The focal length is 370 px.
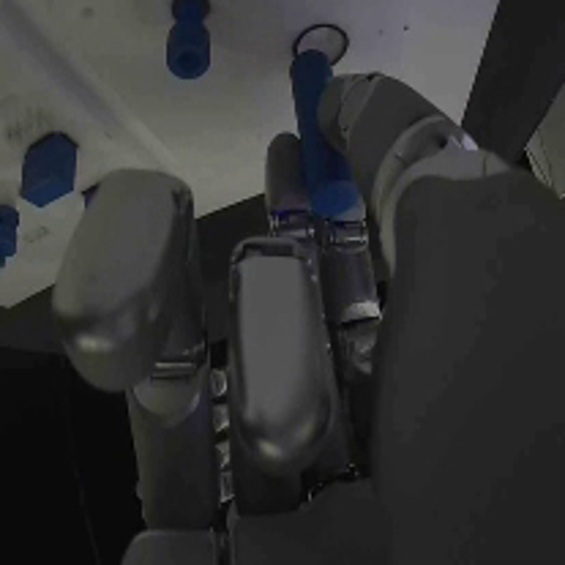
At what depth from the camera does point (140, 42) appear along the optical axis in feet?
0.380

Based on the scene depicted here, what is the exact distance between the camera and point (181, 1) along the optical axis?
0.103 m

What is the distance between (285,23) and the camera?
0.121m

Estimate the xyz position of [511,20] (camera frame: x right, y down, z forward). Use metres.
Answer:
(0.102, -0.103, 0.133)

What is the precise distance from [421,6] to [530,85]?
119 millimetres

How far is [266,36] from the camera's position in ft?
0.411

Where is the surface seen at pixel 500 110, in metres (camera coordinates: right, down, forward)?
(0.143, -0.096, 0.207)

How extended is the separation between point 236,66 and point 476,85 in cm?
13.7

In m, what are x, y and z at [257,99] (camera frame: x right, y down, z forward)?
(-0.013, -0.063, 0.156)

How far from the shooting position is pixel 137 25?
110 millimetres

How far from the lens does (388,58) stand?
0.488 feet

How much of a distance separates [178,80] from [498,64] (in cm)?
16.3

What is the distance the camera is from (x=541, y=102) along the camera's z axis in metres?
0.203

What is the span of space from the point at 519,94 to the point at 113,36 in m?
0.229

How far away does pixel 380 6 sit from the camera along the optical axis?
0.397 ft

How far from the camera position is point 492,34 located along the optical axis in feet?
0.465

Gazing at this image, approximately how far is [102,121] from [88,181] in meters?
0.037

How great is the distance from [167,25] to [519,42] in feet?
0.553
